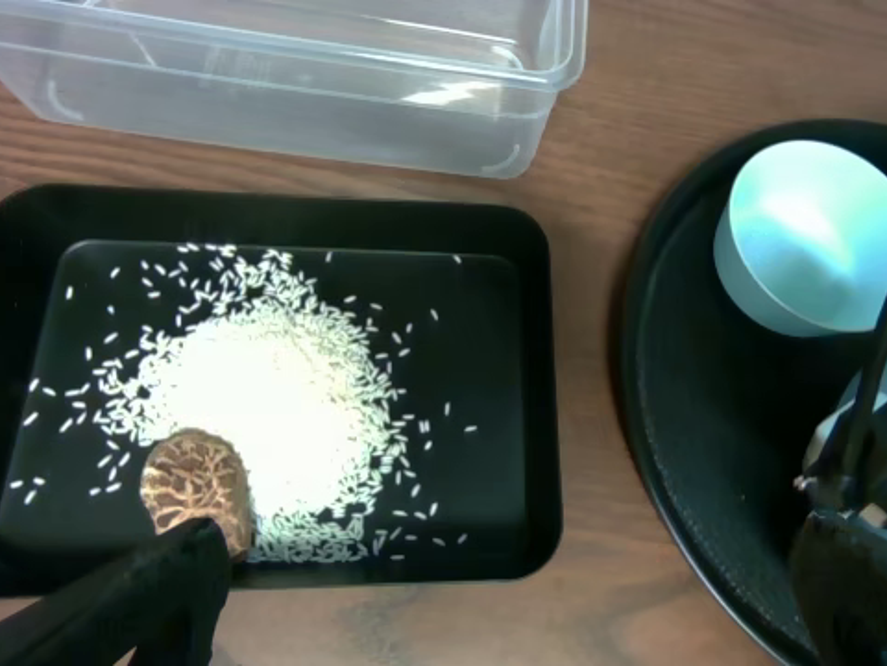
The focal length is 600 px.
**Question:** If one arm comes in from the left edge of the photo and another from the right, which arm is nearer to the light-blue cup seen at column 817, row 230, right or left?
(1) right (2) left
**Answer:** (1) right

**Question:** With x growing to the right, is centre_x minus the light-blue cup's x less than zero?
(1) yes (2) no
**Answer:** (1) yes

